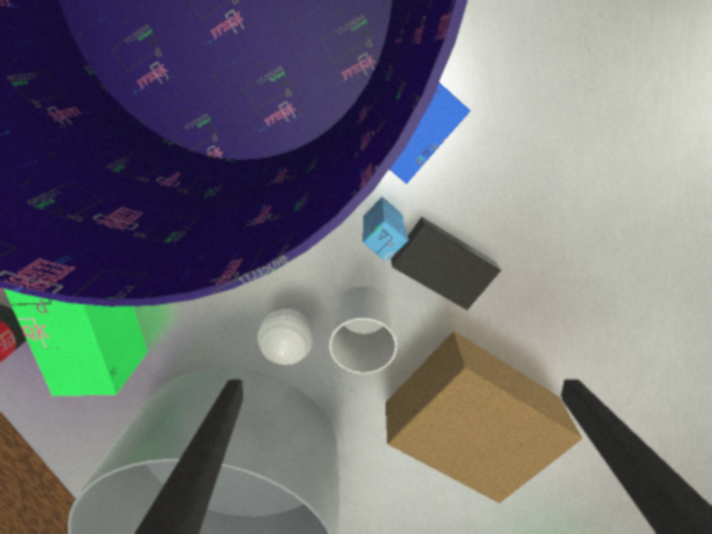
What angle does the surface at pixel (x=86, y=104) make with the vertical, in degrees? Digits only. 7
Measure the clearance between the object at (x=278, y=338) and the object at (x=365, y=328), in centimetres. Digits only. 1.7
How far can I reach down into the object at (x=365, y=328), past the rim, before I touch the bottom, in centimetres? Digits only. 4.6
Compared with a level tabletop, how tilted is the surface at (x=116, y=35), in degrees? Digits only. 0
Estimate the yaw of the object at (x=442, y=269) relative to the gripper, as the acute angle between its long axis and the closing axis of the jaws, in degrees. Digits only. 30
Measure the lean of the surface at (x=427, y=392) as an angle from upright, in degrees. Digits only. 1
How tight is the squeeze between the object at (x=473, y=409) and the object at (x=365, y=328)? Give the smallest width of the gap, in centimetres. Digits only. 4.8
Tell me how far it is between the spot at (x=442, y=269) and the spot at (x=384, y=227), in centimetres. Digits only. 7.2
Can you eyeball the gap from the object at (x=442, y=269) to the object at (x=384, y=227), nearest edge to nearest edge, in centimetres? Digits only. 1.2
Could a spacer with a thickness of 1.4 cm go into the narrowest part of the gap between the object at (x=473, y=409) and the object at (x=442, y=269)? Yes.
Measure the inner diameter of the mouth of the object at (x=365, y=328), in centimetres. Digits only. 4.5
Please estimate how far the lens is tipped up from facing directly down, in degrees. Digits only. 26
